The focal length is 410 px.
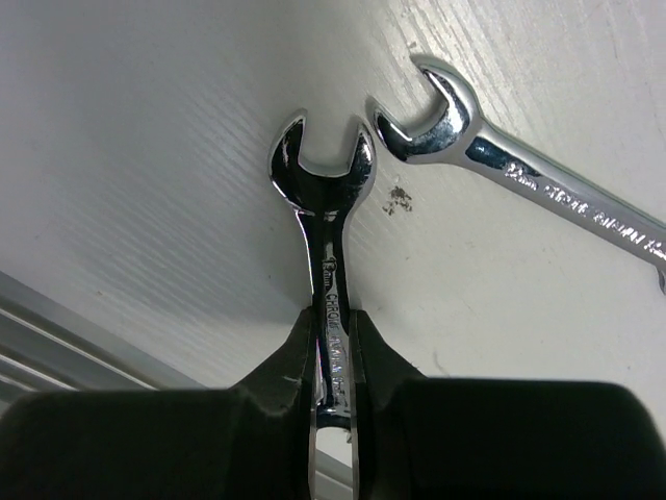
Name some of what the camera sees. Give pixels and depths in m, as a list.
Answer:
- silver wrench (323,208): 0.115 m

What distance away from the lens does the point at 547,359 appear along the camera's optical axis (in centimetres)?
16.9

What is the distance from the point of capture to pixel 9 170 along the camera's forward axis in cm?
10.9

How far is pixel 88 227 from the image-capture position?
12.1 cm

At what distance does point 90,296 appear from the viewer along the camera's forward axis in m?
0.14

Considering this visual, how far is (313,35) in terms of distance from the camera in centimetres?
9.2

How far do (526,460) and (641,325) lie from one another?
0.543ft

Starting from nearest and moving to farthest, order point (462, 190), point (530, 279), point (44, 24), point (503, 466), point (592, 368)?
point (503, 466) < point (44, 24) < point (462, 190) < point (530, 279) < point (592, 368)

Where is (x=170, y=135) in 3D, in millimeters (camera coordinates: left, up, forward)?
(43, 30, 105)

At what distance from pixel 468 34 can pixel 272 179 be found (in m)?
0.06

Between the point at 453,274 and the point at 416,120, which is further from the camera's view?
the point at 453,274

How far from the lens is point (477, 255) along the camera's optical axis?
0.438 ft

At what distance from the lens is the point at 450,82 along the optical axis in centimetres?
9.9

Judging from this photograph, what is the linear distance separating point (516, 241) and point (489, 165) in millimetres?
31

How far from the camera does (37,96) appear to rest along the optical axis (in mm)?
98

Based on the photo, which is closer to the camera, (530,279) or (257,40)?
(257,40)

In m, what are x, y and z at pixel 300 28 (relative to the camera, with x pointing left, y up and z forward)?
(0.008, 0.050, 0.091)

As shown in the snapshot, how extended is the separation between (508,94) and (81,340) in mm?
171
